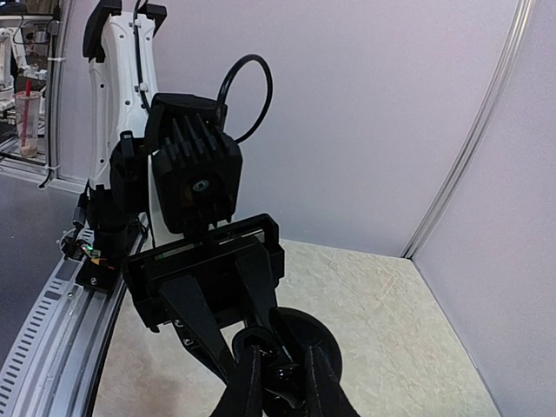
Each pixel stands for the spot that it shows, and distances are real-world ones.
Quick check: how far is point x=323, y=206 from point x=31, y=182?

74.5 cm.

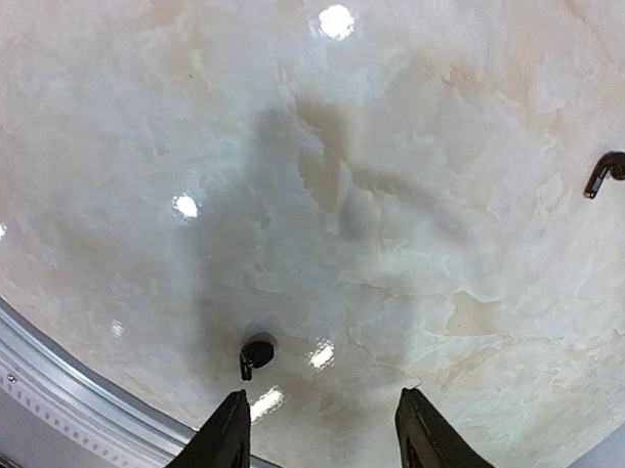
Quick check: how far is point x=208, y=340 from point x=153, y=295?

3.9 cm.

